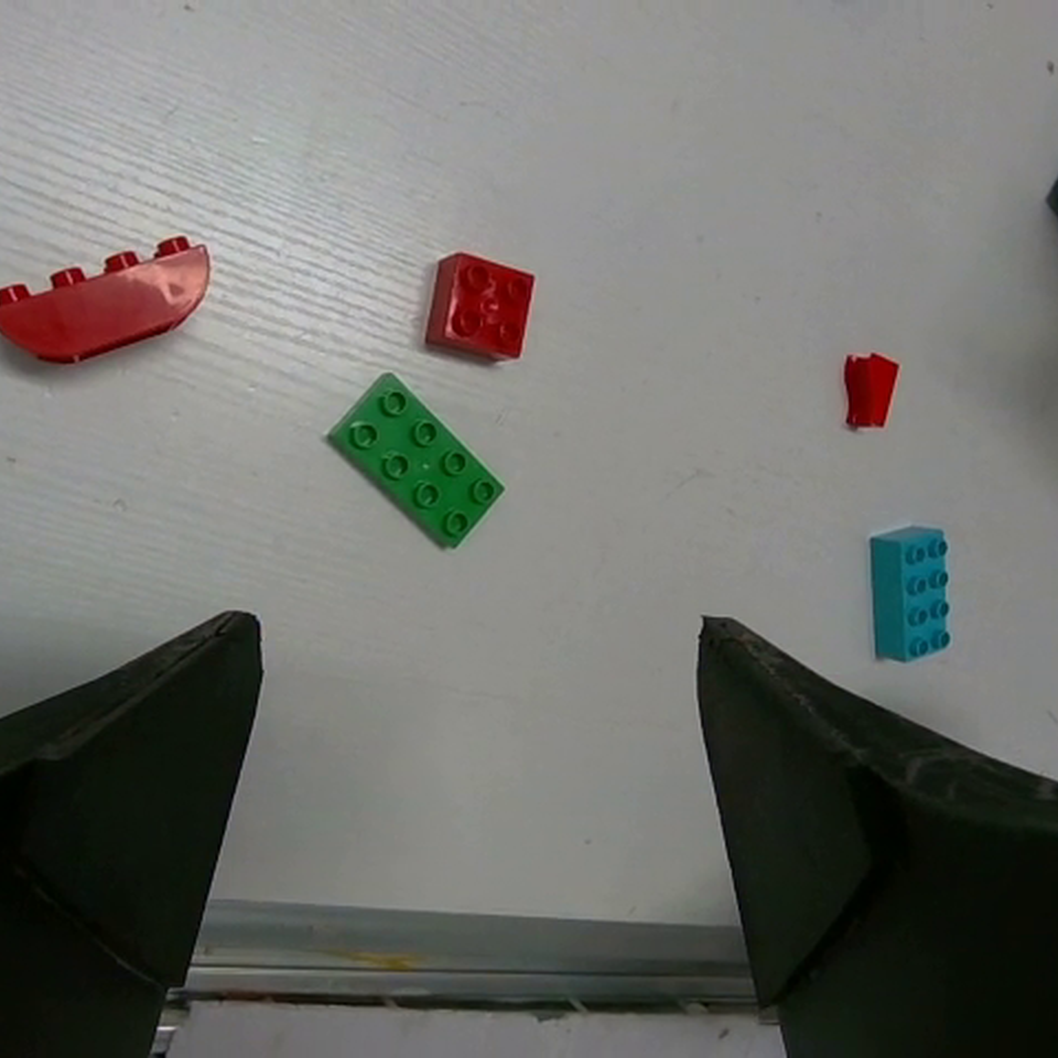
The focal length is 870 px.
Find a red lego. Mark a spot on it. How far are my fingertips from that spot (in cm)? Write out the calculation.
Where the fingertips would meet: at (474, 635), depth ≈ 14.9 cm
Red lego: at (137, 298), depth ≈ 25.4 cm
Ahead = object depth − fingertip depth = 25.4 − 14.9 = 10.5 cm
Right of the fingertips ≈ -10.3 cm
Down from the fingertips ≈ -8.7 cm
Total distance = √(ahead² + right² + down²) = √(10.5² + (-10.3)² + (-8.7)²) = 17.1 cm
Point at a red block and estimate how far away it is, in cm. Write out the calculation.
Location: (871, 373)
Opposite edges: (871, 355), (871, 426)
Size in pixels = 426 − 355 = 71 px
Physical size ≈ 3.3 cm
Depth = focal length × physical size ÷ size in pixels = 870 × 3.3 ÷ 71 = 40.4 cm
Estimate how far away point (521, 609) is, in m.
0.356
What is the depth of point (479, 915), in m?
0.366
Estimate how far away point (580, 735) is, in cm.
37.6
